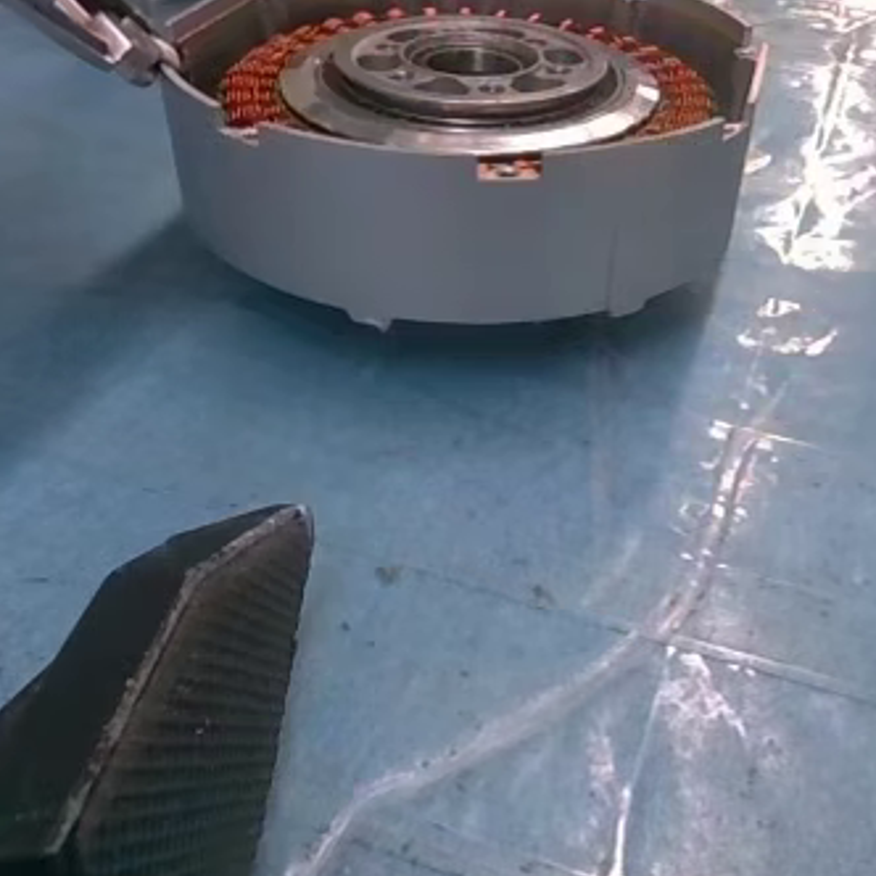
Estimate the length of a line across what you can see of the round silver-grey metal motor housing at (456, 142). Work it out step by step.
Real size ≈ 7.9 cm
Edge pixels: (172, 142), (748, 142)
Size in pixels = 748 − 172 = 576 px
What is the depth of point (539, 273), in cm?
13.7
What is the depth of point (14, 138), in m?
0.188
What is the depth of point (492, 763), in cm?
9.7
